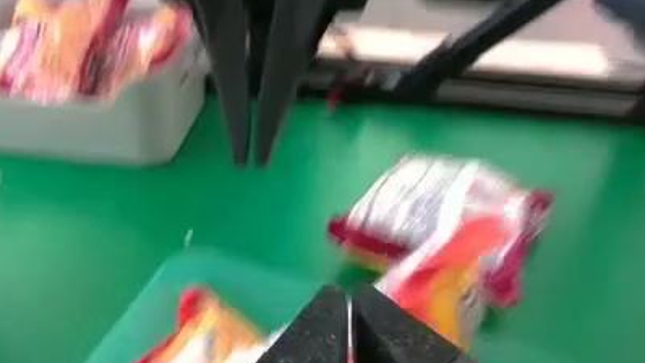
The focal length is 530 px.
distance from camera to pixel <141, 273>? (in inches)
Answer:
around 12.8 inches
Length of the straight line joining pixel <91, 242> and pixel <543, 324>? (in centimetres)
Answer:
around 29.2 centimetres
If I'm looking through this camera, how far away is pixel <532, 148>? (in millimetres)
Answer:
around 460 millimetres
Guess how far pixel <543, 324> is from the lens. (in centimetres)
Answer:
around 31.0 centimetres
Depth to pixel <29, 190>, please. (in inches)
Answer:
around 15.1 inches
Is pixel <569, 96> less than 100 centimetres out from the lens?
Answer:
yes
